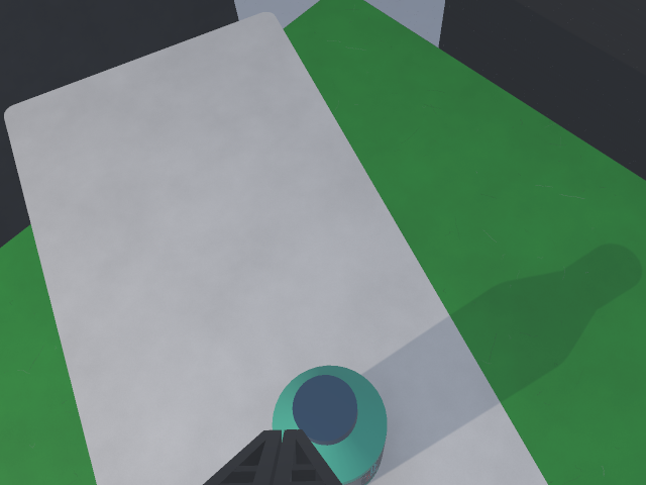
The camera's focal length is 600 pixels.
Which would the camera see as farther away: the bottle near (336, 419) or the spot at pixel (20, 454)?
spot at pixel (20, 454)
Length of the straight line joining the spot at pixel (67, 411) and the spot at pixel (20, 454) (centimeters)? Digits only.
3.8
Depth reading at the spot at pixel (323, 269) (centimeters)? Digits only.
44.8
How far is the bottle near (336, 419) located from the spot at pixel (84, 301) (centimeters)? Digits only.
25.8
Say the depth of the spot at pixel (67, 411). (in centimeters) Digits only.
41.3
